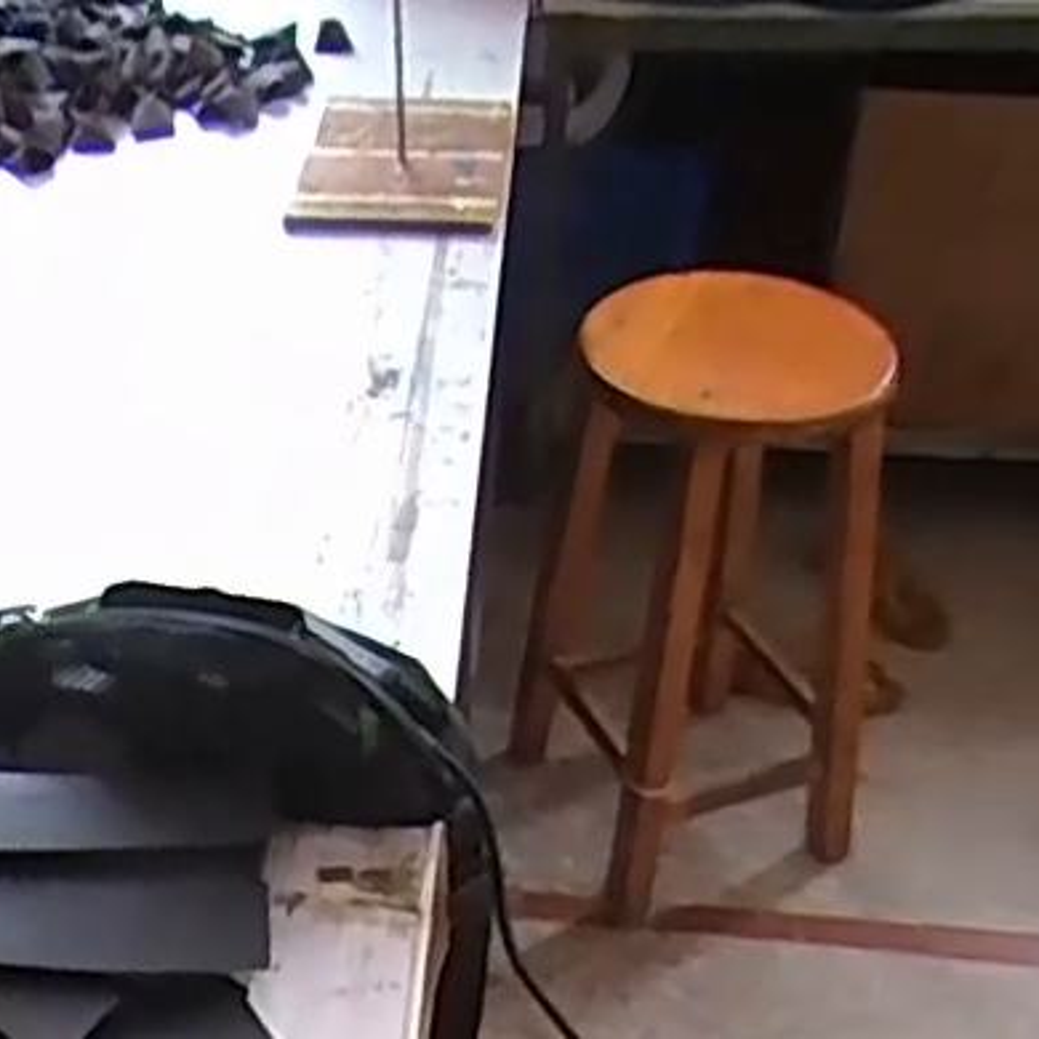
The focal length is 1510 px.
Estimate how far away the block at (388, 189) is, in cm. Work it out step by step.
Edge pixels: (302, 164), (508, 173)
Physical size: about 18.4 cm
Size in pixels = sqrt((508 - 302)^2 + (173 - 164)^2) = 206 px
Distance from the camera = focal length * physical size / size in pixels = 1510 * 18.4 / 206 = 134.9 cm
